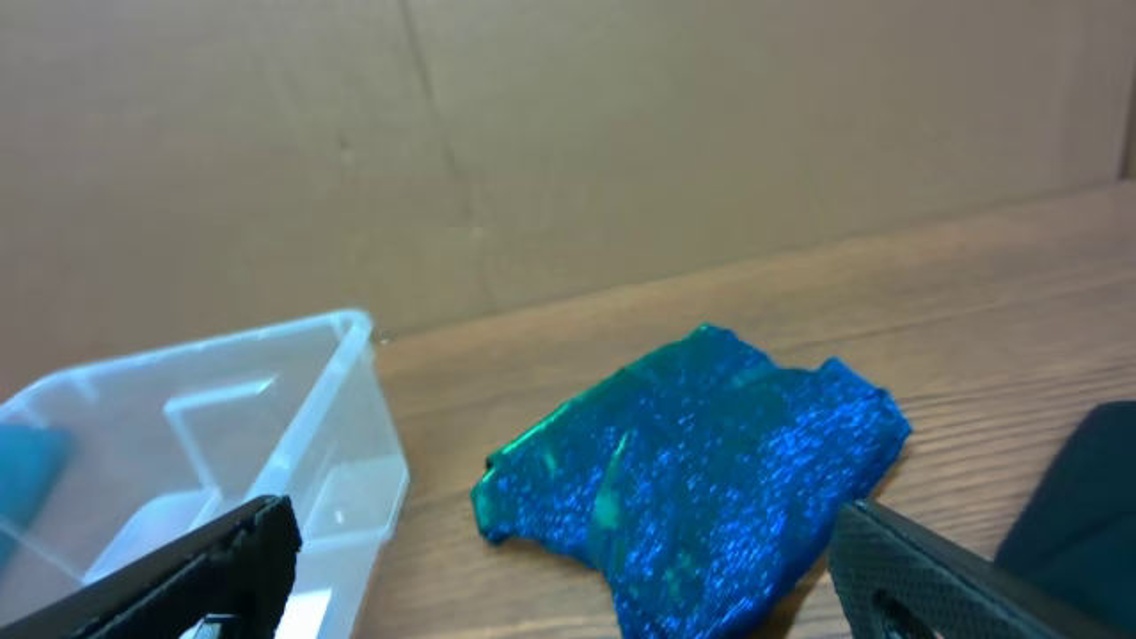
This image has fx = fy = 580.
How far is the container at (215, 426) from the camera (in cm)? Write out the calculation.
Real size ≈ 25.9 cm
Opposite edges: (63, 473), (407, 473)
Size in the image = 407 − 63 = 344 px
Distance from the camera = focal length × real size / size in the image = 580 × 25.9 / 344 = 43.7 cm
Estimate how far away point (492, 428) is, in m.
0.478
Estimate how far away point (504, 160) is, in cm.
58.2
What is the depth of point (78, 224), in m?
0.604
